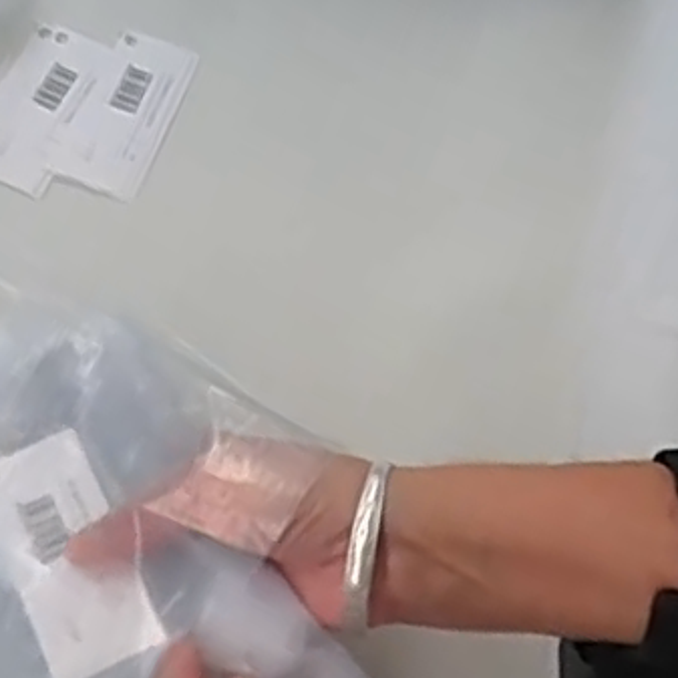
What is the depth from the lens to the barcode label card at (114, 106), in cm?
50.9
